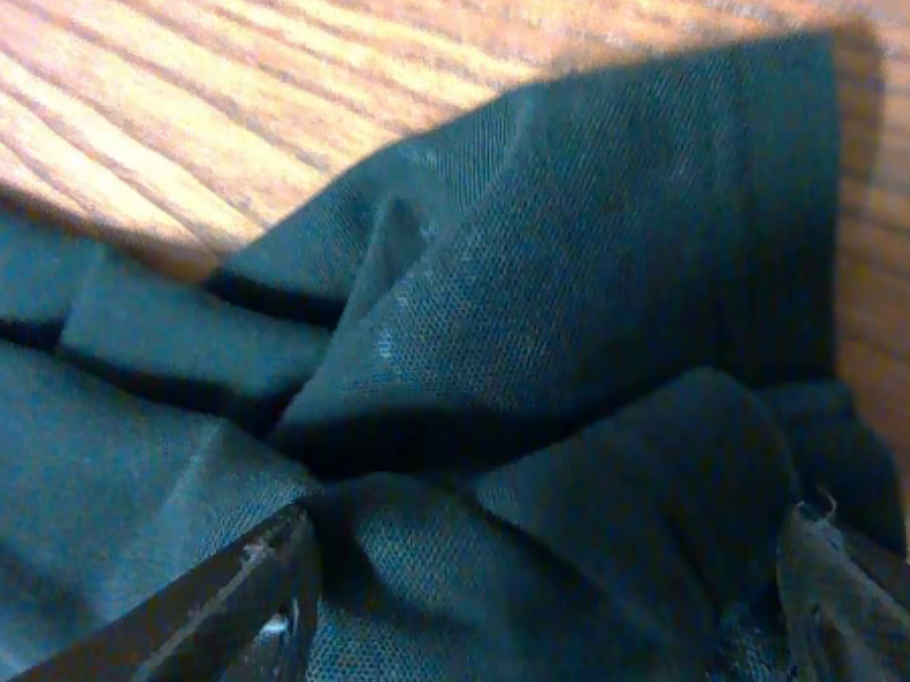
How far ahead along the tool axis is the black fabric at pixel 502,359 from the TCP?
Approx. 24mm
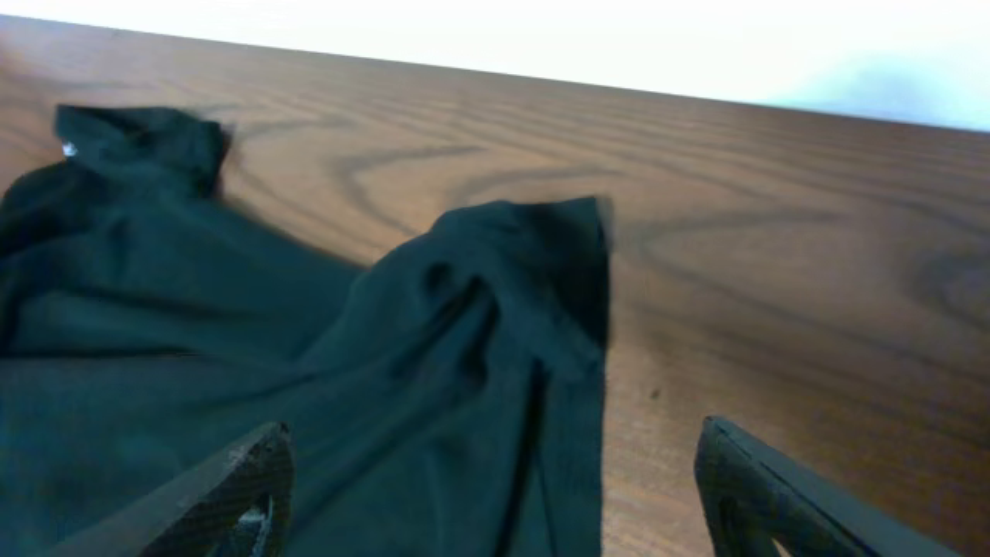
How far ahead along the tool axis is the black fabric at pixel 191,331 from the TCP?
Approx. 197mm
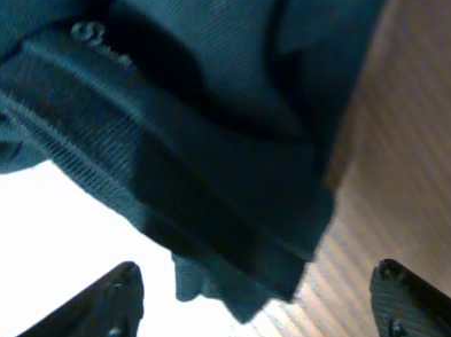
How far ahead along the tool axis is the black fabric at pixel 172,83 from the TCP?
Approx. 20mm
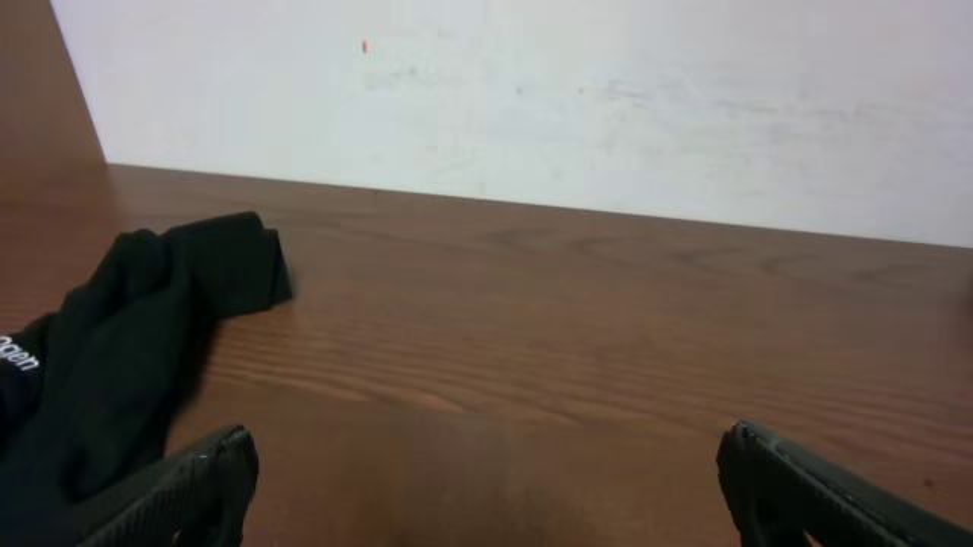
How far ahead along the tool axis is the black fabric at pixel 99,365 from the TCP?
Approx. 146mm
